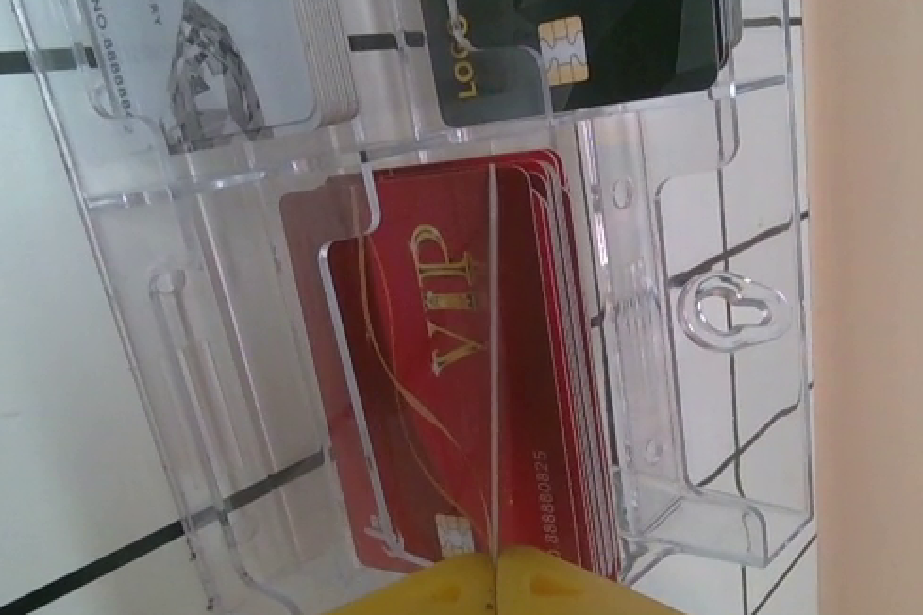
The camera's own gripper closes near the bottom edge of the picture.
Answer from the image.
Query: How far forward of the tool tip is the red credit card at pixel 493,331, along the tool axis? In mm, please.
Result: 48
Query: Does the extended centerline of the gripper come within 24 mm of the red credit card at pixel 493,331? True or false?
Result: True
